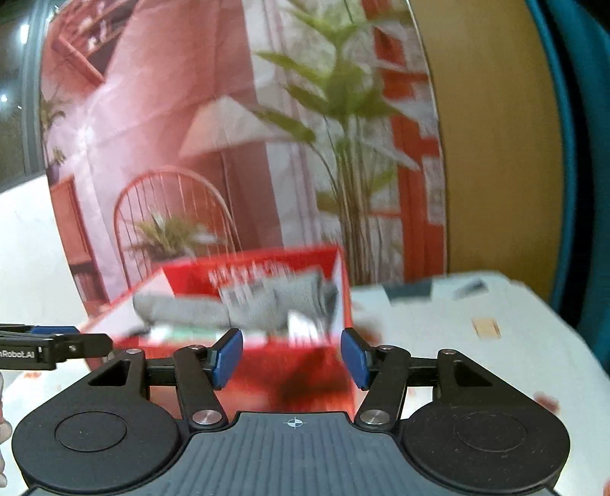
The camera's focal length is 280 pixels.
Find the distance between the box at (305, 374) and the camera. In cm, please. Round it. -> 20 cm
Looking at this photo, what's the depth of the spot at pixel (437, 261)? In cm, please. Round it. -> 60 cm
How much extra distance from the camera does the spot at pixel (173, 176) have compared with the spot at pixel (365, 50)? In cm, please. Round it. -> 18 cm
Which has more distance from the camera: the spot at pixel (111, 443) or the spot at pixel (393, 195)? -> The spot at pixel (393, 195)
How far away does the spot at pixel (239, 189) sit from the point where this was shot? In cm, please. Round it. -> 64 cm
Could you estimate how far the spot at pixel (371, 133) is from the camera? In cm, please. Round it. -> 54 cm
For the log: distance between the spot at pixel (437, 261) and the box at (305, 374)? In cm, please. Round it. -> 53 cm
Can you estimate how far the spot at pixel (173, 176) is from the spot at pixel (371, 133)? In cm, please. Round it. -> 48 cm
